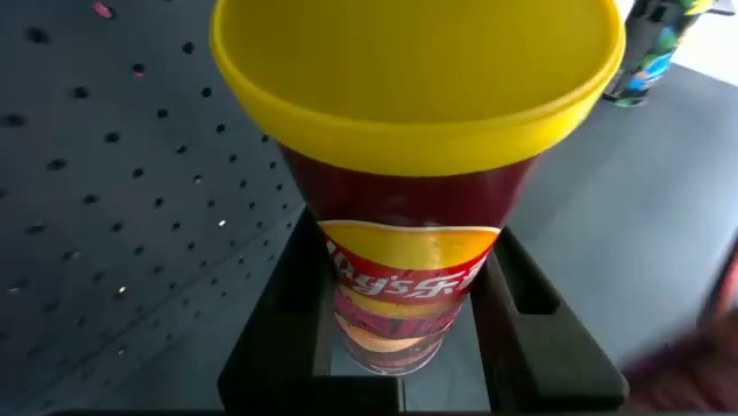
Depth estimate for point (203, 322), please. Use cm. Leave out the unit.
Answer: 30.2
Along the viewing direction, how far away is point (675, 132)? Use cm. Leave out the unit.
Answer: 43.2
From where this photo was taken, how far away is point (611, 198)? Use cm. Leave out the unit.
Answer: 37.1
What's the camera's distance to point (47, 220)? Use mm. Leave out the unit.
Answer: 183
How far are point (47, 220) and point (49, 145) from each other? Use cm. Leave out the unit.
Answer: 4.0
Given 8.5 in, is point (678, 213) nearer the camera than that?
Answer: No.
